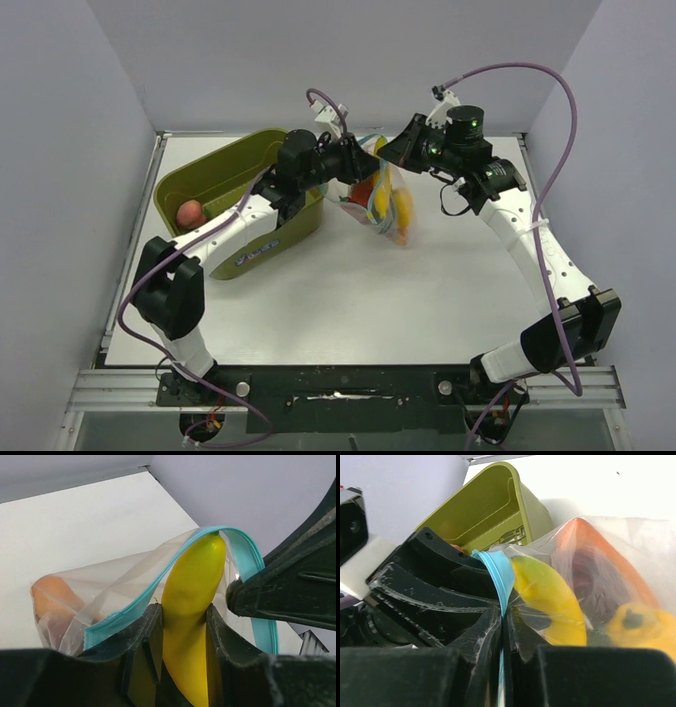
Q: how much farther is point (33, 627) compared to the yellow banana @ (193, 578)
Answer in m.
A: by 0.24 m
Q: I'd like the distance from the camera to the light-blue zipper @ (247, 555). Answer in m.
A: About 0.12 m.
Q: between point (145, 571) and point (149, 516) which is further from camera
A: It's point (149, 516).
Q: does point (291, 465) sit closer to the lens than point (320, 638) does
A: yep
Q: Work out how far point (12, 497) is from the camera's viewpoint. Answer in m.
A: Close to 0.46 m.
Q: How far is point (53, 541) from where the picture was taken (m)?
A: Maybe 0.45 m.
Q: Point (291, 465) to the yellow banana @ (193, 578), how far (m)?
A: About 0.53 m, straight-line.
